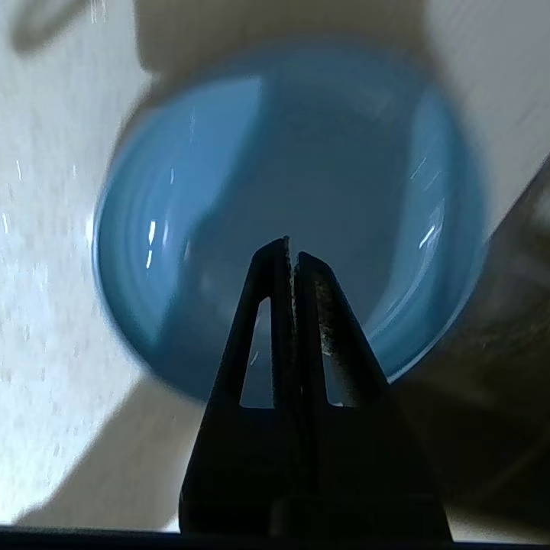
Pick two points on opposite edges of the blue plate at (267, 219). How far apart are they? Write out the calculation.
True size ≈ 19.5 cm
Edge pixels: (95, 236), (483, 198)
Size in the image = √((483 − 95)² + (236 − 198)²) = 390 px
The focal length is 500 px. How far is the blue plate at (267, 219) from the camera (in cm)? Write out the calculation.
Distance from the camera = focal length × true size ÷ size in the image = 500 × 19.5 ÷ 390 = 25.0 cm
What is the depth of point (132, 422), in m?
0.303
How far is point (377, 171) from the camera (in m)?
0.253
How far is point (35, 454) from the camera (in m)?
0.300
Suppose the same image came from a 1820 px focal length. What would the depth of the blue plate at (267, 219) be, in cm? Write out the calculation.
Distance from the camera = focal length × true size ÷ size in the image = 1820 × 19.5 ÷ 390 = 91.0 cm
